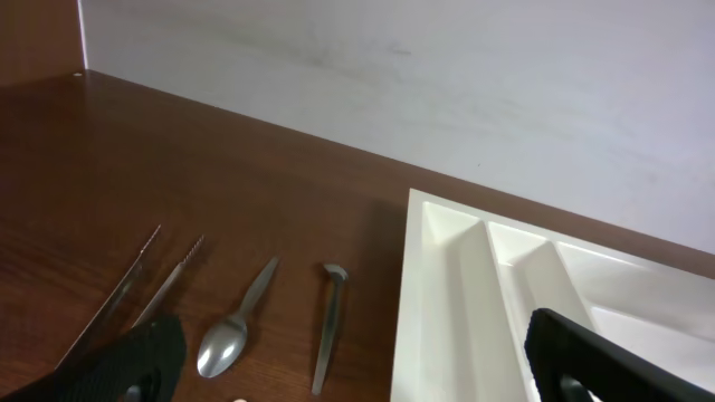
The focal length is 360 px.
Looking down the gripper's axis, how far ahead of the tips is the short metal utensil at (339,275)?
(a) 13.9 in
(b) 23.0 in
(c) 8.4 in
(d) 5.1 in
c
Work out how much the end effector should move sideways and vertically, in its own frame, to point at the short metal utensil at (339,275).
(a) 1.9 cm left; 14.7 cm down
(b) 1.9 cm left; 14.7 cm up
a
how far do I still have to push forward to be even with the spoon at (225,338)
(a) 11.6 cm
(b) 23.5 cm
a
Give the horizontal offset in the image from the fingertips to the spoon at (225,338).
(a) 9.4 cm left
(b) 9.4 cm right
a
